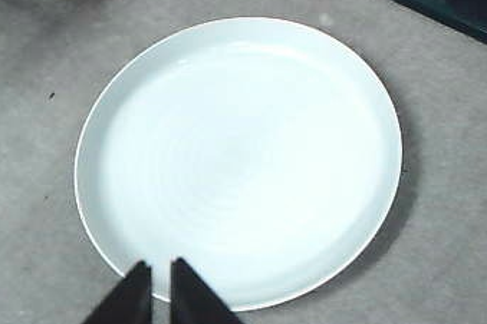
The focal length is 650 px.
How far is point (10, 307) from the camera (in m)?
0.376
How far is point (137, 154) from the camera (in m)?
0.398
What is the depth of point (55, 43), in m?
0.471
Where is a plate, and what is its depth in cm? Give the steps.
Location: (240, 148)
Endpoints: (79, 139), (397, 184)
Size in the image = sqrt((397 - 79)^2 + (184 - 139)^2) = 321 px
Physical size ≈ 18.5 cm
Distance from the camera = focal length * physical size / size in the image = 650 * 18.5 / 321 = 37.5 cm
